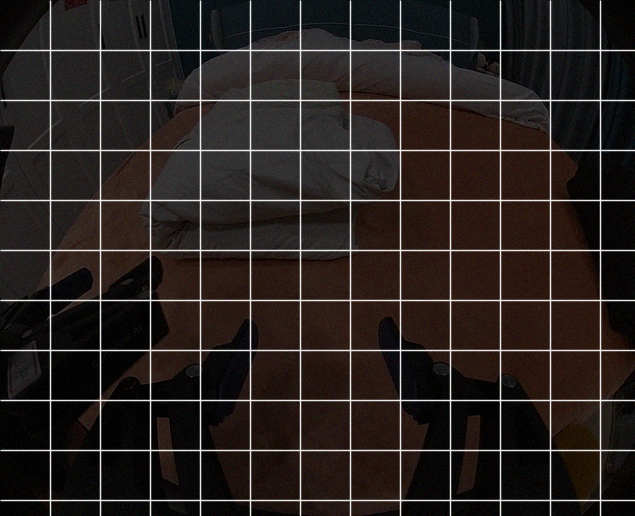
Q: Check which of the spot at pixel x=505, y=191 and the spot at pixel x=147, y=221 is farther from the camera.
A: The spot at pixel x=505, y=191
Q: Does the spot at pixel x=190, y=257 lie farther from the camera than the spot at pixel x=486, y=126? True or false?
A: False
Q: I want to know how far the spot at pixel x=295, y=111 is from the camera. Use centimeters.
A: 25.2 cm
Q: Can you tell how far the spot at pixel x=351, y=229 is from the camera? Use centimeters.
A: 27.2 cm
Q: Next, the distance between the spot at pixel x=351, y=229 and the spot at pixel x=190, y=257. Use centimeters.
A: 19.8 cm
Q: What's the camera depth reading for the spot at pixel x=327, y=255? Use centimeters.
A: 26.7 cm
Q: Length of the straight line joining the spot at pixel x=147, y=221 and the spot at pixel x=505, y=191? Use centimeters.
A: 58.2 cm
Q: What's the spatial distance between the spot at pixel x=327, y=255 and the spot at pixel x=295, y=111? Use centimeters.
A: 17.7 cm
